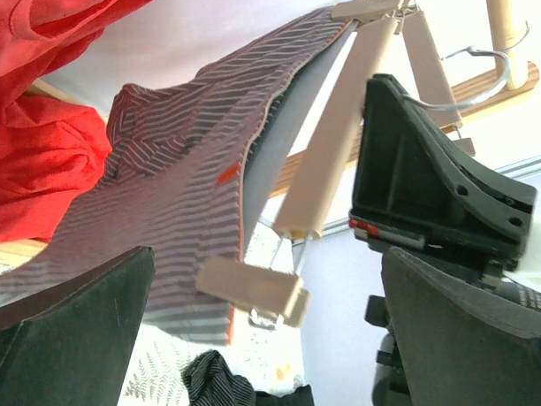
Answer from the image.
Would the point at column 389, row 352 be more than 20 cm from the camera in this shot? yep
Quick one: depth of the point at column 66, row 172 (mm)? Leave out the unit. 480
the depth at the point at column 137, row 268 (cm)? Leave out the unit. 13.2
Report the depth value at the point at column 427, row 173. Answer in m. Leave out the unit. 0.222
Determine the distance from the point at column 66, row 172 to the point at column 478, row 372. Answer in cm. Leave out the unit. 50.7
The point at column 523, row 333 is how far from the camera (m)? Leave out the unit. 0.067
